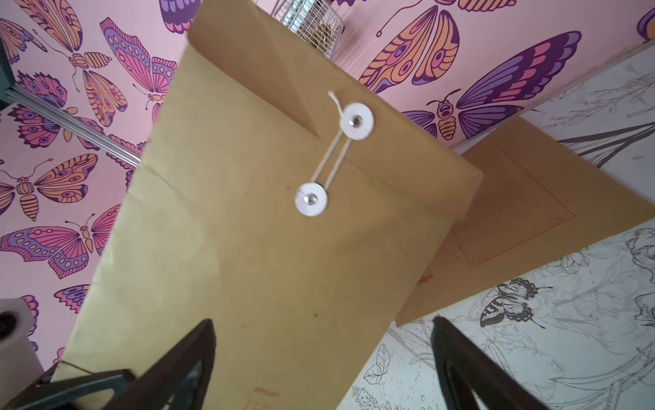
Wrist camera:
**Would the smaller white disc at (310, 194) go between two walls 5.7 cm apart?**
yes

